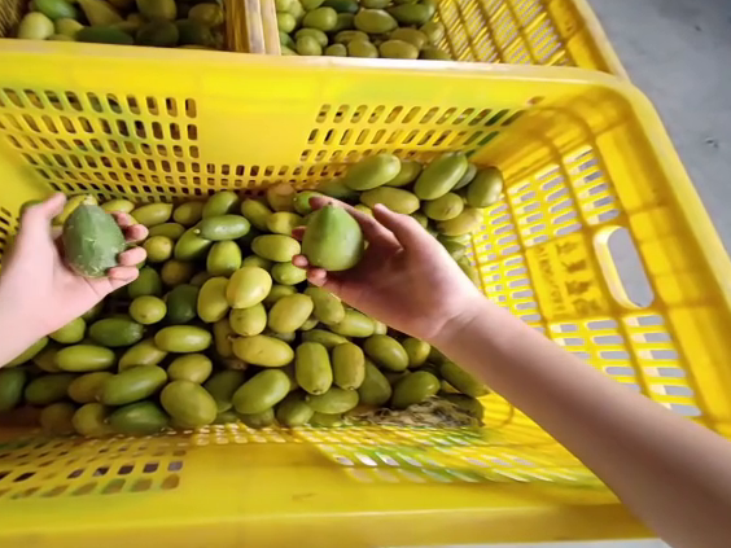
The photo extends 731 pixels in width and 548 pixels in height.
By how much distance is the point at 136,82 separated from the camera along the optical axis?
10.95 inches

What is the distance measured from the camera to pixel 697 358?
35.4 cm

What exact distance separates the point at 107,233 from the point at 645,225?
1.308 feet

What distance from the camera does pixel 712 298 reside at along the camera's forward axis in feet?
1.144

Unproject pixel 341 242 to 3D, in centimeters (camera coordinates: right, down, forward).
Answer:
(-1.8, -2.9, 28.3)

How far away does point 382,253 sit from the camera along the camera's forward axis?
12.23 inches

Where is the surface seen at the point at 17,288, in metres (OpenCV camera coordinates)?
(-0.209, 0.012, 0.197)

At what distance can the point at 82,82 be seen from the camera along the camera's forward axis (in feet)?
0.869

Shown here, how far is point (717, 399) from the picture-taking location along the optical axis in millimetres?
345

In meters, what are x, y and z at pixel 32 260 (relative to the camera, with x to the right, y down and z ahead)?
(-0.202, -0.011, 0.202)

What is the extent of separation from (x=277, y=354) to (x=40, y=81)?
0.384 metres

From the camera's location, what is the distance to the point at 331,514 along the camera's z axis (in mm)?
209

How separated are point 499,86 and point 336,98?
0.428 ft

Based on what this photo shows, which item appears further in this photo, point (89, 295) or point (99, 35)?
point (99, 35)

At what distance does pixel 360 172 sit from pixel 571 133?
18.7 cm

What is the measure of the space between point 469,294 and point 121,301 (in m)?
0.409

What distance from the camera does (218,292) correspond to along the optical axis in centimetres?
39.7

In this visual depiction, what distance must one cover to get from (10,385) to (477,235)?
0.600 m

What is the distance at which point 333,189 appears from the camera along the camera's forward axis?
1.536 feet
